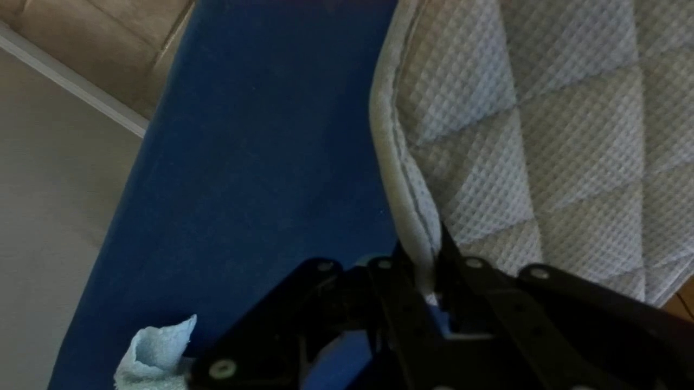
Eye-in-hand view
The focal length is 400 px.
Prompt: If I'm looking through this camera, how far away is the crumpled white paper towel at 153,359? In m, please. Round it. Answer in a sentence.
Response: The crumpled white paper towel at 153,359 sits about 0.31 meters away.

